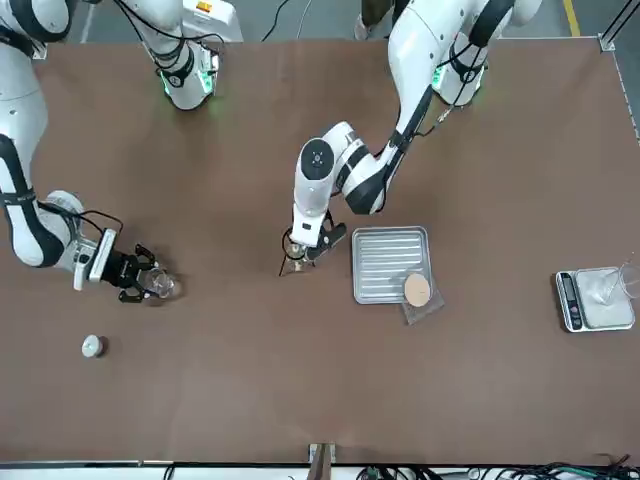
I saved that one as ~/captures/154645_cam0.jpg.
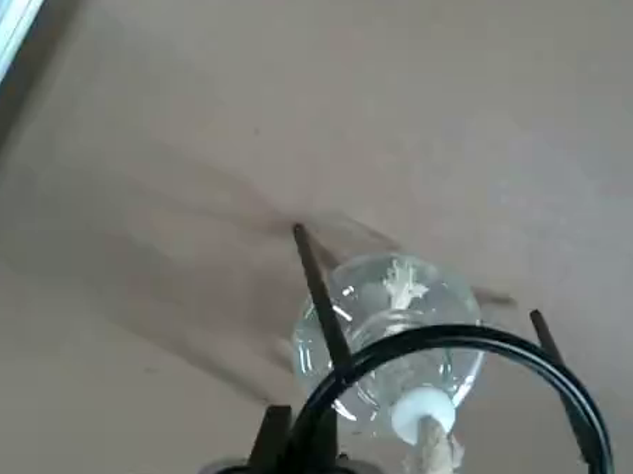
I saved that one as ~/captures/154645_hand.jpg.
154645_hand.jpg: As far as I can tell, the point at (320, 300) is 20.7 centimetres from the camera.
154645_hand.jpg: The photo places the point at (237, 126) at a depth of 23.7 centimetres.
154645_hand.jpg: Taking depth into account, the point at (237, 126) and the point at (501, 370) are 17.4 centimetres apart.
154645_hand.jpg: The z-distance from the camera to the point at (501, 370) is 26.9 centimetres.
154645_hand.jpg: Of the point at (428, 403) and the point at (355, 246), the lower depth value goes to the point at (428, 403).
